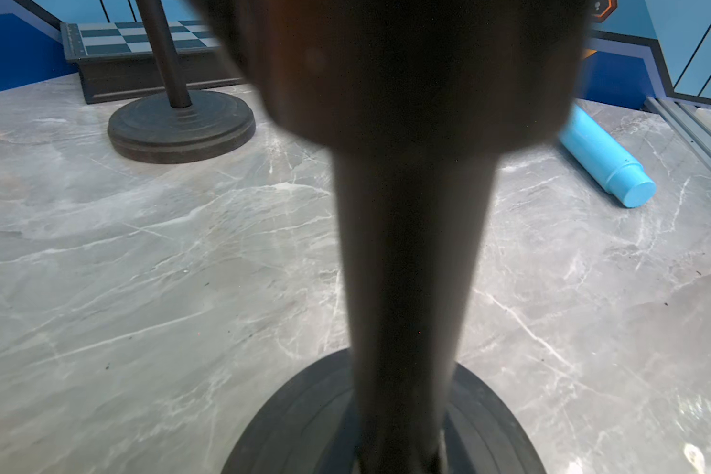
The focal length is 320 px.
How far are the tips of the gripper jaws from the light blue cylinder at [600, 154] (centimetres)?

28

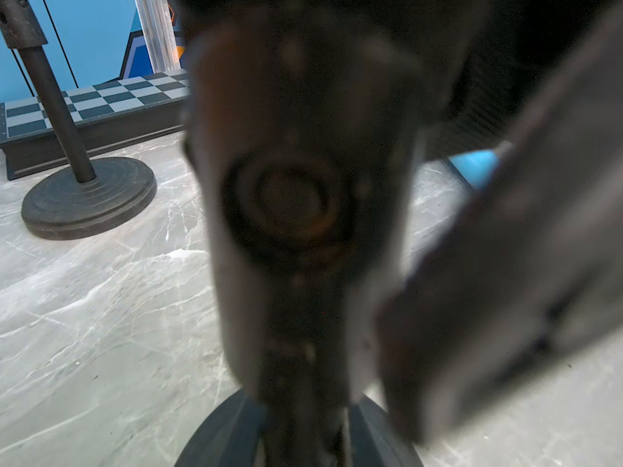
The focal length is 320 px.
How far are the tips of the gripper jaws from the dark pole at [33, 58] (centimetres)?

30

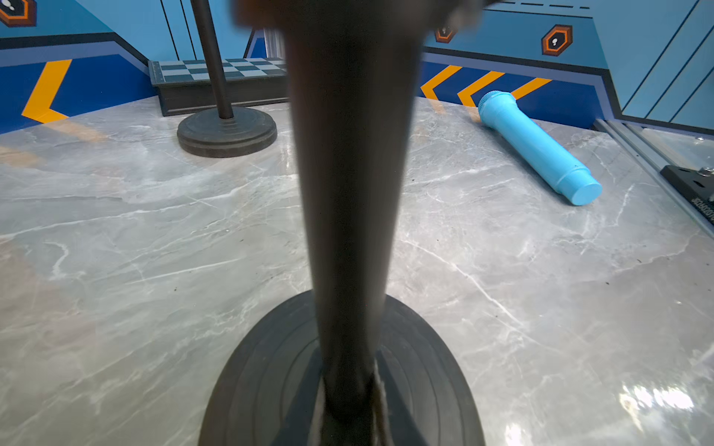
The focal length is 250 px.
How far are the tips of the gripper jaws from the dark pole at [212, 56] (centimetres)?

31

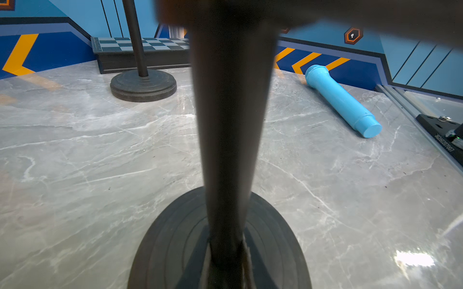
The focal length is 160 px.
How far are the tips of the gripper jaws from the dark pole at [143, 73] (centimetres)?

30

